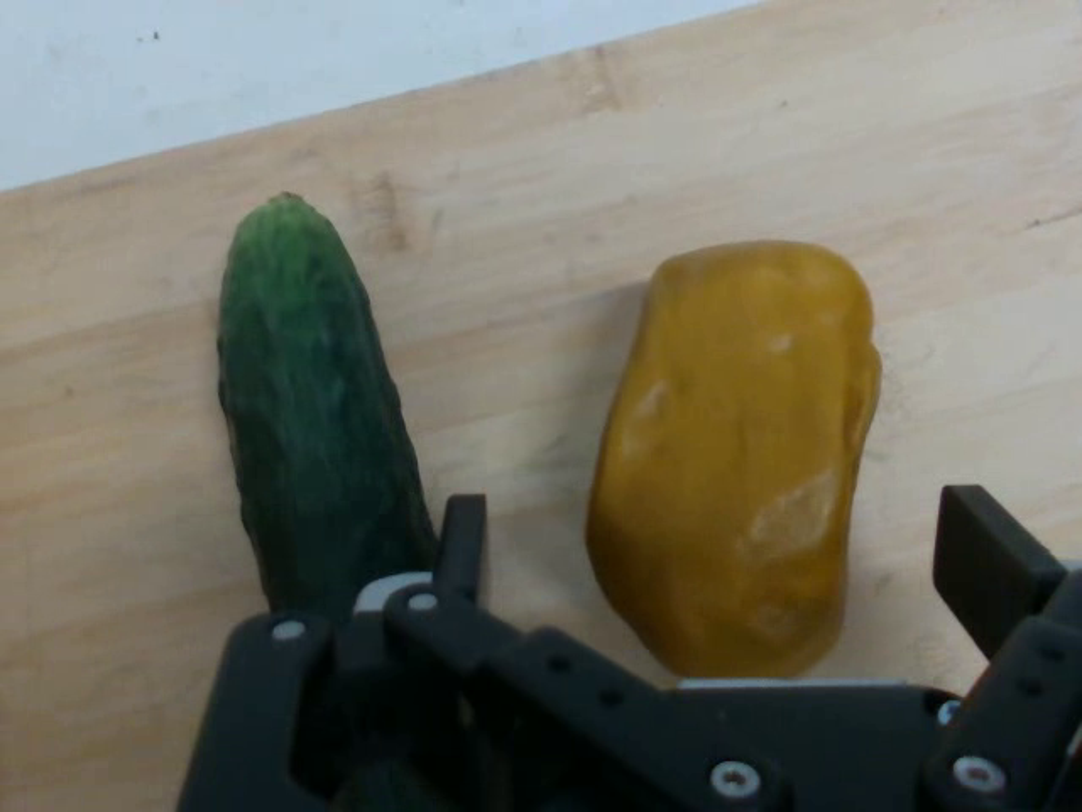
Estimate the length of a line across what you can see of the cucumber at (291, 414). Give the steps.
True span ≈ 3.7 cm
Endpoints: (229, 432), (395, 384)
Span in the image = √((395 − 229)² + (432 − 384)²) = 173 px
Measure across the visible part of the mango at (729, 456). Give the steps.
True span ≈ 4.9 cm
Endpoints: (601, 436), (855, 477)
Span in the image = √((855 − 601)² + (477 − 436)²) = 257 px
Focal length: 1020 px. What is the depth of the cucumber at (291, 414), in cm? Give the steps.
Distance from the camera = focal length × true span ÷ span in the image = 1020 × 3.7 ÷ 173 = 21.8 cm
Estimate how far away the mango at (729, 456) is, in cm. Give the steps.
Distance from the camera = focal length × true span ÷ span in the image = 1020 × 4.9 ÷ 257 = 19.4 cm
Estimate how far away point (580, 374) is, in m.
0.252
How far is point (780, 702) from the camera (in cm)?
11.5
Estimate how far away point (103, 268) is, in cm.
27.0
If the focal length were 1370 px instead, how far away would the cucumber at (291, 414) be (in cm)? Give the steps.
Distance from the camera = focal length × true span ÷ span in the image = 1370 × 3.7 ÷ 173 = 29.3 cm
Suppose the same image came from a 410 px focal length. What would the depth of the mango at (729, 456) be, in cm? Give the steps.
Distance from the camera = focal length × true span ÷ span in the image = 410 × 4.9 ÷ 257 = 7.8 cm
